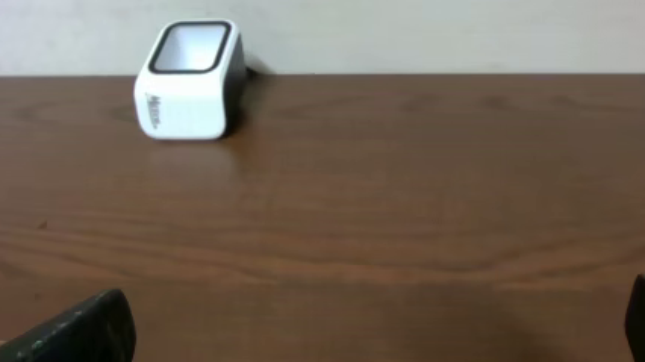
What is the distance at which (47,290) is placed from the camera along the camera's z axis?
1.140 ft

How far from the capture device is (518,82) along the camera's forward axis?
0.55 m

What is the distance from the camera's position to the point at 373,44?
578mm

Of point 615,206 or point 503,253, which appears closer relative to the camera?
point 503,253

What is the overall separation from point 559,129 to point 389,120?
16.7 cm

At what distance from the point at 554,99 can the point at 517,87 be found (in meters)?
0.05

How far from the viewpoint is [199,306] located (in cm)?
32.2

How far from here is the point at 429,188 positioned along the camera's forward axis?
15.66 inches

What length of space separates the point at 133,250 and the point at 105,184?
0.10 meters

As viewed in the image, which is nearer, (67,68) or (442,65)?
(442,65)

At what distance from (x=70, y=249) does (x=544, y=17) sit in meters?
0.52

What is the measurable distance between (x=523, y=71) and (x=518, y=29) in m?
0.05

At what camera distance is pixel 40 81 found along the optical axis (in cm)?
66.0

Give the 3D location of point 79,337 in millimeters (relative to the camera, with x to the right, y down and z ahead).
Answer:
(-39, 25, 84)

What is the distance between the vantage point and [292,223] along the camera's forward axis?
1.246 ft

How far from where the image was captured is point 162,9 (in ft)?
1.95

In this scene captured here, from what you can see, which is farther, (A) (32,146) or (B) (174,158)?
(A) (32,146)

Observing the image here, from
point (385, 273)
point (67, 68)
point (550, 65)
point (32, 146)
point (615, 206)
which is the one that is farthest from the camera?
point (67, 68)

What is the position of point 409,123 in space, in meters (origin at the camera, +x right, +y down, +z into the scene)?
(0.089, -0.058, 0.489)

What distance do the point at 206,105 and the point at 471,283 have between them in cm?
29.1

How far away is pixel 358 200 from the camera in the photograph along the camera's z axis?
39.5 cm

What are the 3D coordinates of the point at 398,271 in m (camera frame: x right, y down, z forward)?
(0.051, 0.060, 0.327)

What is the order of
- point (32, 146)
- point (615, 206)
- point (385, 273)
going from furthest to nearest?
1. point (32, 146)
2. point (615, 206)
3. point (385, 273)
